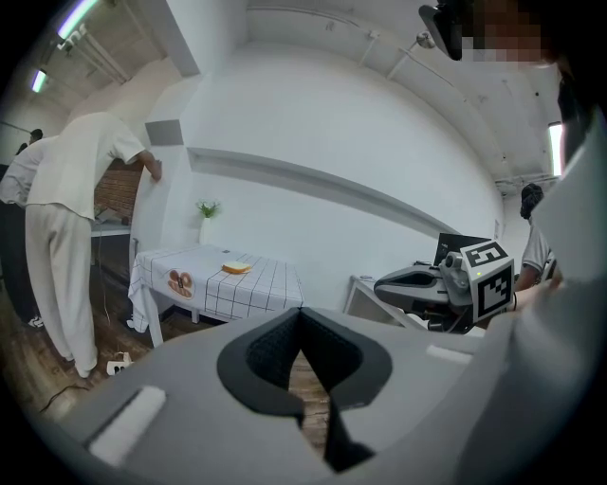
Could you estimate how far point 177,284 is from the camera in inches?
18.46

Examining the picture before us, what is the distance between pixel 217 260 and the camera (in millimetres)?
728

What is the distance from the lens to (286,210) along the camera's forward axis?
108.9 cm

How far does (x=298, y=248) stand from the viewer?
1125mm

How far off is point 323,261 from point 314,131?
1.026 meters

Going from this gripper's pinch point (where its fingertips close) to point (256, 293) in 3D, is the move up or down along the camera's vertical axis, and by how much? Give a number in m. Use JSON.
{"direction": "down", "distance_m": 0.152}

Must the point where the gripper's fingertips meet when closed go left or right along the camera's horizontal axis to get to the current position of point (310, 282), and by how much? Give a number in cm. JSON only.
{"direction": "right", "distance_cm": 6.7}

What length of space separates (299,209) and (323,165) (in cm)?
37.8

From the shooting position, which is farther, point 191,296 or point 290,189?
point 290,189

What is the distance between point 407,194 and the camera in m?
1.031

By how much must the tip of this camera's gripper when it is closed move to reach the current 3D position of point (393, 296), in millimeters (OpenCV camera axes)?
(122, 27, 65)

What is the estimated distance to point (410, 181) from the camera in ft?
3.371

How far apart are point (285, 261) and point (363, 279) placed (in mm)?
653

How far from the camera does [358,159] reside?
3.156 feet

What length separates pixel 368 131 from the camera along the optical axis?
95.4cm

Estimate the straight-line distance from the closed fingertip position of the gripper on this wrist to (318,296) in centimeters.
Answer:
116.6

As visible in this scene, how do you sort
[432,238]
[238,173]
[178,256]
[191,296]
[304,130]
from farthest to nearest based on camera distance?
[432,238] > [238,173] > [304,130] > [178,256] > [191,296]

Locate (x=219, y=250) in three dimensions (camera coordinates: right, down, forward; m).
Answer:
(-0.590, 0.073, 0.947)

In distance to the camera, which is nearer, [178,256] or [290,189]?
[178,256]

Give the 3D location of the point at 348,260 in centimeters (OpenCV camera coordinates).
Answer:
(40.1, 16.7, 118.0)

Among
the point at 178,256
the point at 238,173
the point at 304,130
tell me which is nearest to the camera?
the point at 178,256

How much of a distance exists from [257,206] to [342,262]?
2.729 feet

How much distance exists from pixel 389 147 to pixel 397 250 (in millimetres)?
948

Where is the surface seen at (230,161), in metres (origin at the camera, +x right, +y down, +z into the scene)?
(-0.570, -0.641, 1.002)

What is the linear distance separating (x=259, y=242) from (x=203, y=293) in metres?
0.639

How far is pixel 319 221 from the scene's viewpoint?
1.122 m
